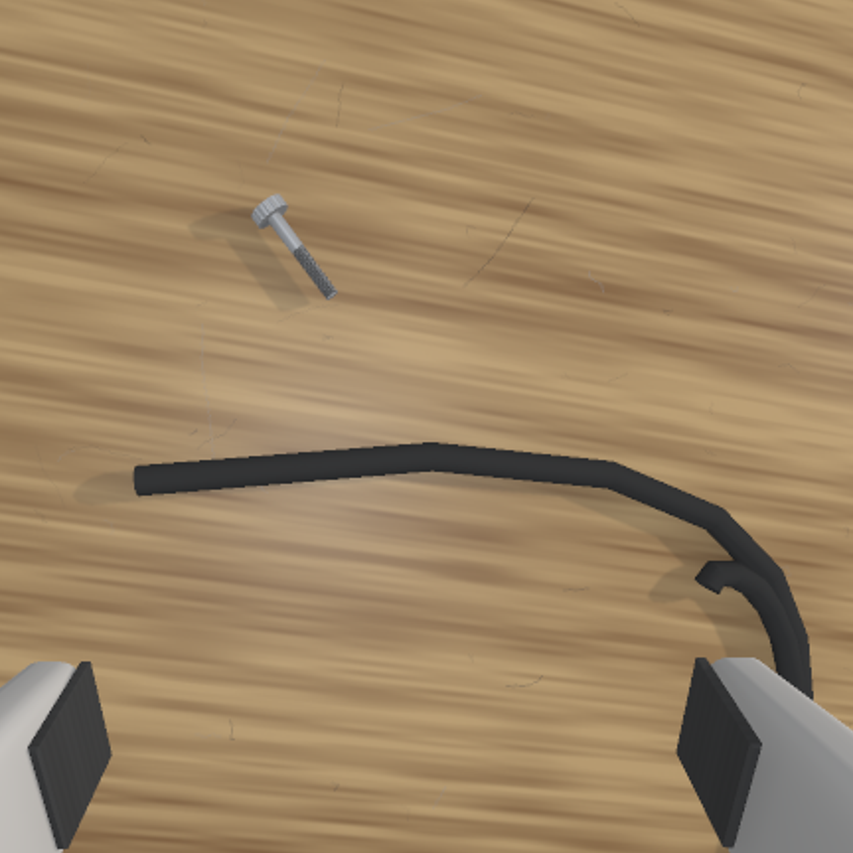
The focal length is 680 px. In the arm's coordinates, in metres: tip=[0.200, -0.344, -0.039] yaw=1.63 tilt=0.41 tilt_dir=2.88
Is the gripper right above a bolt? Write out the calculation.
Bolt: at (291, 241)
Spot straight below the gripper: (356, 611)
Gap right in the picture ≈ -0.013 m
Gap up in the picture ≈ 0.075 m
Picture right, in the arm's axes = (cos(yaw), sin(yaw)) = (cos(1.63), sin(1.63)) = (-0.059, 0.998)
Picture up, in the arm's axes = (-sin(yaw), cos(yaw)) = (-0.998, -0.059)
Move = gap right × picture right + gap up × picture up = -0.013 × (-0.059, 0.998) + 0.075 × (-0.998, -0.059) = (-0.074, -0.017) m
Goal = tip + move = (0.200, -0.344) + (-0.074, -0.017) = (0.126, -0.361) m
Length of the move = √((-0.074)² + (-0.017)²) = 0.076 m
Lined up (within 0.02 m)? 0.076 ≥ 0.02, so no
